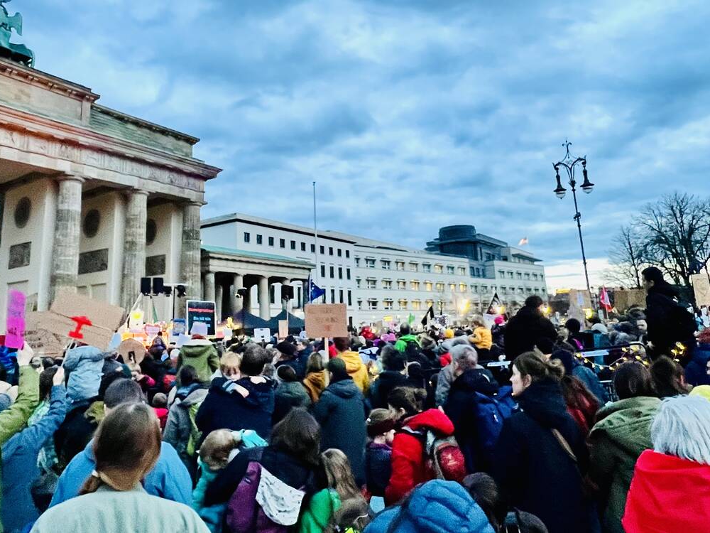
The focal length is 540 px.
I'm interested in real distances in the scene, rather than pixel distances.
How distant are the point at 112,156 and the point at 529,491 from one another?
110 feet

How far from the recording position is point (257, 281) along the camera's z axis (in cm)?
5394

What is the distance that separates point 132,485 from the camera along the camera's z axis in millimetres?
2086

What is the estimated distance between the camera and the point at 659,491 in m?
2.51

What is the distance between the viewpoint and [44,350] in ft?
29.1

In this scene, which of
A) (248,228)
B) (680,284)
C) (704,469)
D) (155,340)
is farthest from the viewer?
(248,228)

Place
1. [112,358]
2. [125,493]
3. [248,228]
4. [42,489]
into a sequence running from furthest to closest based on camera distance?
[248,228] > [112,358] > [42,489] > [125,493]

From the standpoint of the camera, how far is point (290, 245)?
69.2 metres

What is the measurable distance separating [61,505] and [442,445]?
260 centimetres

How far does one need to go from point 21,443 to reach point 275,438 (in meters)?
2.04

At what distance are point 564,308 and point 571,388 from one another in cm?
4577

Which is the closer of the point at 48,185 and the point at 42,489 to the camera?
the point at 42,489

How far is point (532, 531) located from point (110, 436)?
6.54 feet

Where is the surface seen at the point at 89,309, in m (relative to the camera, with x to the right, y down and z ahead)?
(-4.72, 0.76, 9.32)

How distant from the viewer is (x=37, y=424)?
13.4 ft

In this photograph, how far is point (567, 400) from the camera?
4160mm

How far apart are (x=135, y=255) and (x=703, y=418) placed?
109 feet

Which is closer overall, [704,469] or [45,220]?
[704,469]

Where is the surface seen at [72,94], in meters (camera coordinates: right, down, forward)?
(-17.09, -10.33, 31.70)

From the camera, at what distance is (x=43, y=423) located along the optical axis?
4.11m

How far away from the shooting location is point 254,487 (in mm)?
3436

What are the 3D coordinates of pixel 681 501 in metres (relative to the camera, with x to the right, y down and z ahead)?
(1.41, 1.02, 2.45)

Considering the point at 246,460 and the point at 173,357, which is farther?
the point at 173,357
